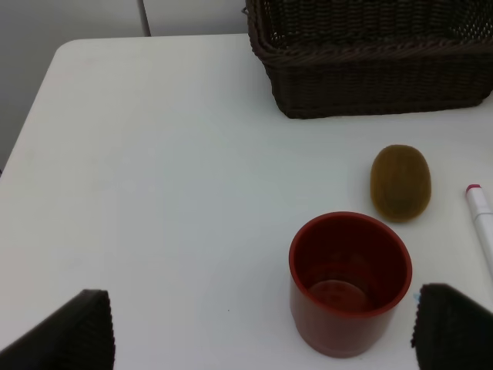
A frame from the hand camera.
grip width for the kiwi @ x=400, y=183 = 0.05 metres
